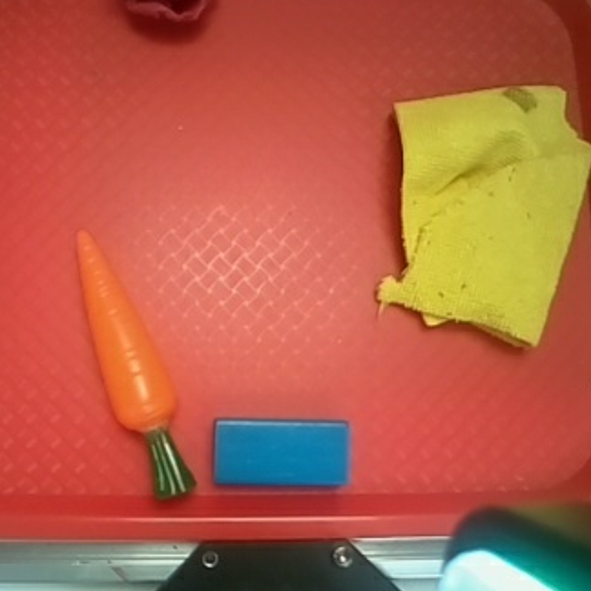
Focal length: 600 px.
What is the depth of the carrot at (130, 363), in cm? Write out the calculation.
Real size ≈ 13.0 cm
Endpoints: (87, 234), (175, 497)
Size in pixels = √((175 − 87)² + (497 − 234)²) = 277 px
Distance = focal length × real size / size in pixels = 600 × 13.0 / 277 = 28.2 cm
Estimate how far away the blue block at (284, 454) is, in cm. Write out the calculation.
Real size ≈ 6.1 cm
Endpoints: (214, 454), (349, 454)
Size in pixels = 349 − 214 = 135 px
Distance = focal length × real size / size in pixels = 600 × 6.1 / 135 = 27.1 cm
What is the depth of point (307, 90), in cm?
29.5
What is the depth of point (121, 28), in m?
0.294
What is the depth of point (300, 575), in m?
0.266
